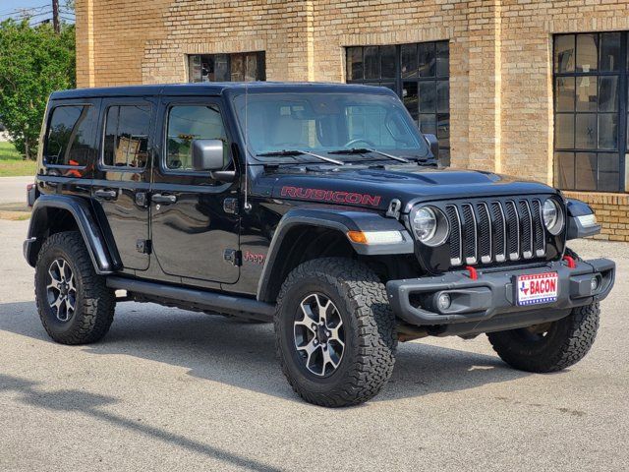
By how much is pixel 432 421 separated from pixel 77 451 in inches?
76.4

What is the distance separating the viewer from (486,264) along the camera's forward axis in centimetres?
709

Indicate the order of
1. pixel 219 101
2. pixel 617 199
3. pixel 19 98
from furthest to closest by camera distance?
pixel 19 98 > pixel 617 199 > pixel 219 101

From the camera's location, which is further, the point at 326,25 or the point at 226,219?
the point at 326,25

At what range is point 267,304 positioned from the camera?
24.8ft

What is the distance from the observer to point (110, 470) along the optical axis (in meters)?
5.77

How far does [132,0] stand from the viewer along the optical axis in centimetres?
2155

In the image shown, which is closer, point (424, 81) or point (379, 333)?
point (379, 333)

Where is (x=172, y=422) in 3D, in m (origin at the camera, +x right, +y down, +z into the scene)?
(-0.79, 1.04, 6.69)

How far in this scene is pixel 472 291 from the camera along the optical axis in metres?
6.71

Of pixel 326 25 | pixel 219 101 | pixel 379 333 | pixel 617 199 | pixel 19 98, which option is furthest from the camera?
pixel 19 98

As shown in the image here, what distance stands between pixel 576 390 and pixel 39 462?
332 cm

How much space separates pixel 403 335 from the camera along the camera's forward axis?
23.8 ft

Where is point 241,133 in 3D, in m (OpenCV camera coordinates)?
(-0.48, -0.68, 7.90)

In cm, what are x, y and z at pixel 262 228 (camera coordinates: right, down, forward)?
(-33, -5, 763)

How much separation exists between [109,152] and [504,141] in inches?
349

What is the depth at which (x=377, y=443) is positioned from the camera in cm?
617

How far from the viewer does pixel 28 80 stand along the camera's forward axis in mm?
42625

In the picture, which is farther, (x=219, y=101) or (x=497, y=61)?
(x=497, y=61)

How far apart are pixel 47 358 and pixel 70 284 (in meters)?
0.69

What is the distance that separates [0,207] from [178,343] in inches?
578

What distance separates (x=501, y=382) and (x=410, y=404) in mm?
910

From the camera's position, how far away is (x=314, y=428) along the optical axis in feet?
21.4
